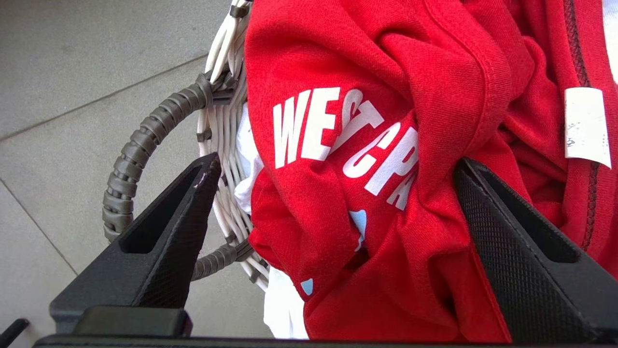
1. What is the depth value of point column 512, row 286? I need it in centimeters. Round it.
Approximately 8 cm.
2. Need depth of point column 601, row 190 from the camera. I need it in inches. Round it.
Approximately 4 in.
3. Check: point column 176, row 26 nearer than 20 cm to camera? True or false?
False.
